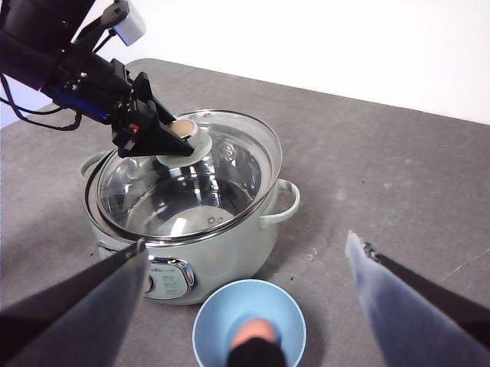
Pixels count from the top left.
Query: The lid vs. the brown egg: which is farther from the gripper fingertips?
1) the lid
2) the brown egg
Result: 1
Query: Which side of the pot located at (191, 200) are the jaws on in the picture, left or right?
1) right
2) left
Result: 1
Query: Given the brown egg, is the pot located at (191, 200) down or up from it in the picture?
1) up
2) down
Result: 1
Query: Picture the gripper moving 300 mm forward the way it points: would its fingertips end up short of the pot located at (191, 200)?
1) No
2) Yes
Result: 2
